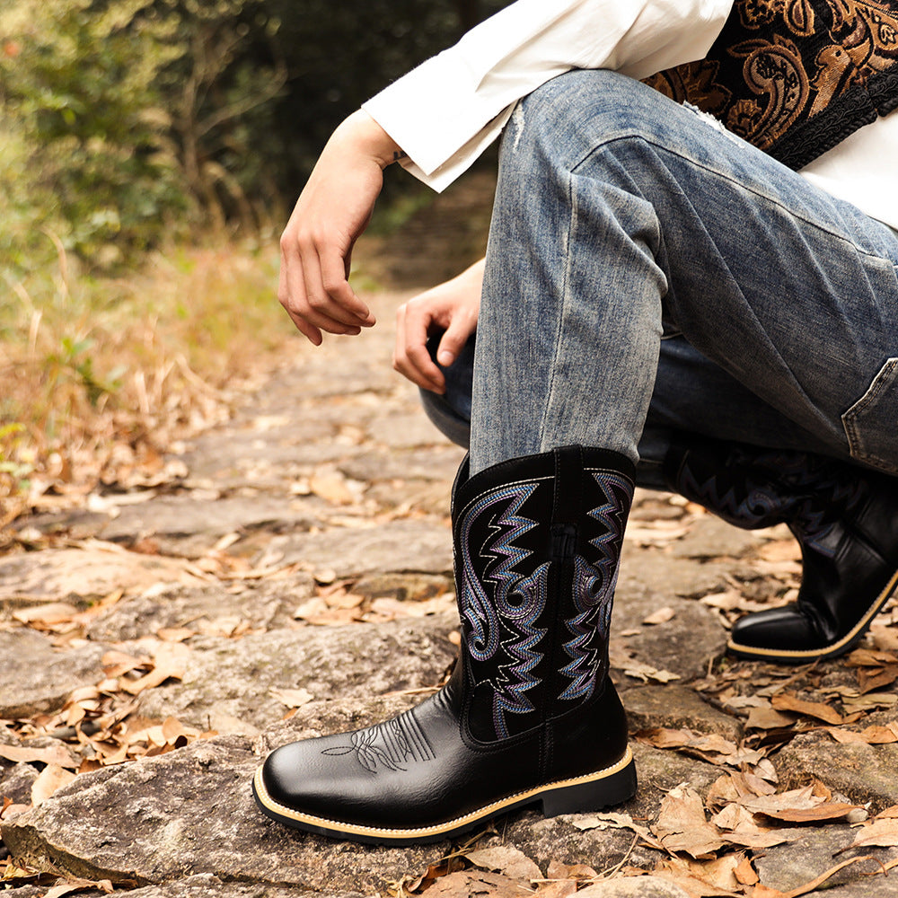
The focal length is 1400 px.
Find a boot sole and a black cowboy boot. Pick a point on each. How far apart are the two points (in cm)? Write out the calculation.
Boot sole: at (546, 795), depth ≈ 113.0 cm
Black cowboy boot: at (498, 675), depth ≈ 110.5 cm
Gap in the image plane ≈ 10.8 cm
Depth gap = 113.0 - 110.5 = 2.5 cm
Distance = √(gap in the image plane² + depth gap²) = √(10.8² + 2.5²) = 11.1 cm
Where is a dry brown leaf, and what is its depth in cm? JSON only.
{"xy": [799, 805], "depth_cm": 109.5}
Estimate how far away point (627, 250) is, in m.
1.058
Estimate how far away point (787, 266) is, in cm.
111.5
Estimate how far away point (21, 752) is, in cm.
129.1
